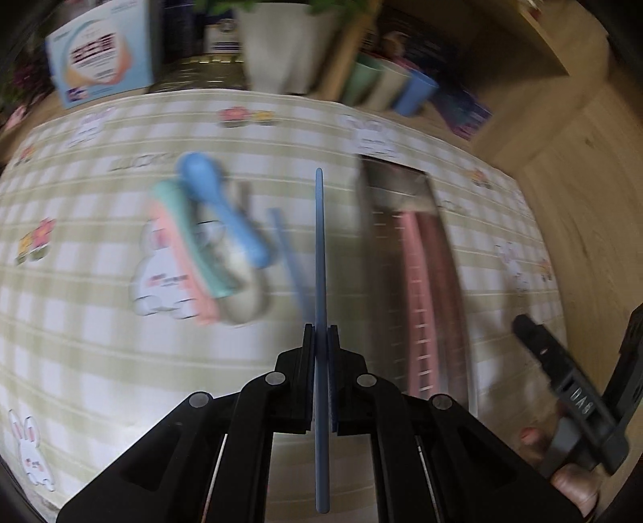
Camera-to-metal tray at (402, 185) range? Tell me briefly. Estimated at 281 mm.
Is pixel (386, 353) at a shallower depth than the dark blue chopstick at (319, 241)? Nope.
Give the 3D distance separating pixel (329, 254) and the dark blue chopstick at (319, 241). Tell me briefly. ~74 mm
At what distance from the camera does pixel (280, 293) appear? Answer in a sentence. It's 203 mm away.
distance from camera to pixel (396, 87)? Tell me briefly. 360 mm, roughly.
